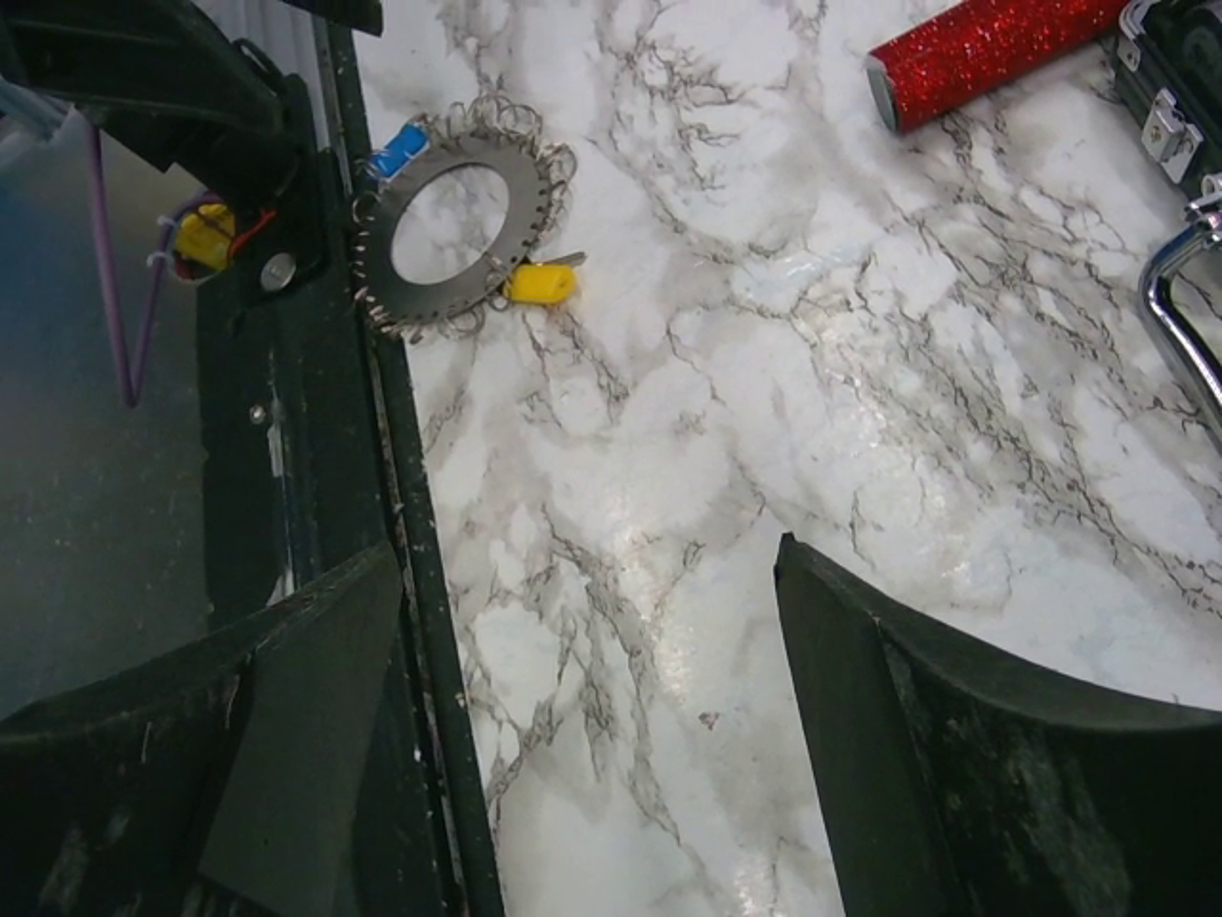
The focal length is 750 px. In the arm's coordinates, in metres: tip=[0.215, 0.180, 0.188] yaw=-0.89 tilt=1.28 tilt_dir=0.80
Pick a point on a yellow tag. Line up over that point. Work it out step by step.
Yellow tag: at (545, 285)
Where the gripper would land: (758, 665)
Offset right in the image ≈ -0.095 m
Offset up in the image ≈ 0.198 m
Image right, in the arm's axes = (cos(yaw), sin(yaw)) = (cos(-0.89), sin(-0.89)) = (0.629, -0.777)
Image up, in the arm's axes = (-sin(yaw), cos(yaw)) = (0.777, 0.629)
Move = offset right * image right + offset up * image up = -0.095 * (0.629, -0.777) + 0.198 * (0.777, 0.629) = (0.094, 0.198) m
New position = tip + move = (0.215, 0.180) + (0.094, 0.198) = (0.309, 0.378) m
Distance to move = sqrt(0.094^2 + 0.198^2) = 0.219 m
Lined up before the move (within 0.02 m)? 0.219 >= 0.02, so no
